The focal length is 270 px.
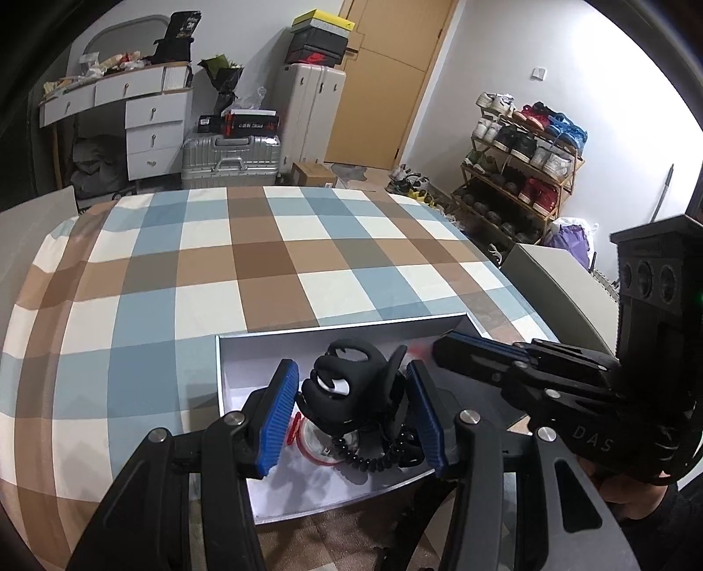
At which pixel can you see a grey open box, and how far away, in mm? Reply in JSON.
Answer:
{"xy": [246, 352], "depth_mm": 147}

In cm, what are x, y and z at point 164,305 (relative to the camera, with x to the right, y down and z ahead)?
(-17.3, 0.4, 20.6)

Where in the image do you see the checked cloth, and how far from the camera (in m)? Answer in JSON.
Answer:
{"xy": [273, 264], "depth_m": 0.285}

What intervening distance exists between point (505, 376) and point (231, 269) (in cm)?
25.8

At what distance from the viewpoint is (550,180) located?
0.997 m

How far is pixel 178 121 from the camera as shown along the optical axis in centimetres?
92.7

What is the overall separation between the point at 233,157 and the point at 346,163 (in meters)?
1.266

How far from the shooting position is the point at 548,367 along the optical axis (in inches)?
4.97

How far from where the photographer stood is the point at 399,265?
0.347m

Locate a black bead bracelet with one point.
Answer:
(356, 459)

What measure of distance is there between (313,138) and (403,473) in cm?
157.3

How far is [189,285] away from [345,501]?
0.231 meters

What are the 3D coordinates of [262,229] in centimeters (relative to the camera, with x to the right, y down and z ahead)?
(-11.6, -9.3, 32.9)

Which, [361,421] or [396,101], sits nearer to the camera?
[361,421]

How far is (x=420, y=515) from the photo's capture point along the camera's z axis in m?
0.133

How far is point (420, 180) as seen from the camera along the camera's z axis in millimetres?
1861

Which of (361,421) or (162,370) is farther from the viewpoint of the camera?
(162,370)

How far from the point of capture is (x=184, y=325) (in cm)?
20.0

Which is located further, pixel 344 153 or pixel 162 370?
pixel 344 153

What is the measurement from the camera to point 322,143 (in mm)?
1370
